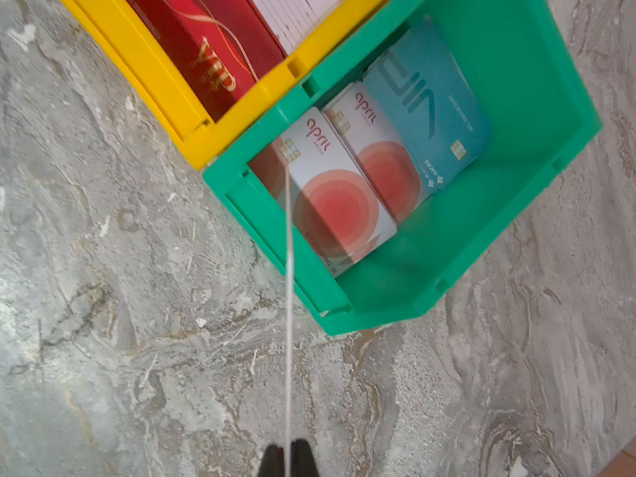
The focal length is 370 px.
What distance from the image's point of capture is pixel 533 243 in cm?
31.4

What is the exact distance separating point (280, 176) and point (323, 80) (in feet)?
0.25

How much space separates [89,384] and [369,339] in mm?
189

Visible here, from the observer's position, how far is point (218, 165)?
185 millimetres

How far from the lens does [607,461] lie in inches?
14.50

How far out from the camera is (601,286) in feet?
1.12

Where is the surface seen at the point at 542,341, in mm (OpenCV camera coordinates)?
(186, 82, 327)

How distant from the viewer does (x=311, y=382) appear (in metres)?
0.26

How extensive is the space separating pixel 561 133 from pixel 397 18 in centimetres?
11.5

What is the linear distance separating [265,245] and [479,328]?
0.20 meters

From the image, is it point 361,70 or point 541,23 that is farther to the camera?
point 361,70

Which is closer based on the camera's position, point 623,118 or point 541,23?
point 541,23

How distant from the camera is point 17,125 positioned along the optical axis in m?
0.19

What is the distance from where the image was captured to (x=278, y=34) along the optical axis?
0.21 meters

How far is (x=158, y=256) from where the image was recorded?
0.722 ft

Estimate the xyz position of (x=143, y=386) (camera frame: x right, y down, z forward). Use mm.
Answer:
(-113, 89, 224)

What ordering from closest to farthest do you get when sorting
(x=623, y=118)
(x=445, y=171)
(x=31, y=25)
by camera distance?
(x=31, y=25) < (x=445, y=171) < (x=623, y=118)

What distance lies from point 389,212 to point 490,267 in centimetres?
10.7

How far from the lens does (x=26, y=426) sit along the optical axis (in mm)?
203

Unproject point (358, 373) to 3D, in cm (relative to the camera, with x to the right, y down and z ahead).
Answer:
(2.8, 9.4, 27.3)

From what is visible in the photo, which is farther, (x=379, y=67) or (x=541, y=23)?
(x=379, y=67)

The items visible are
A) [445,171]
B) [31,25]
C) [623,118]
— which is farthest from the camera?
[623,118]

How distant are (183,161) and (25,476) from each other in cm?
20.7
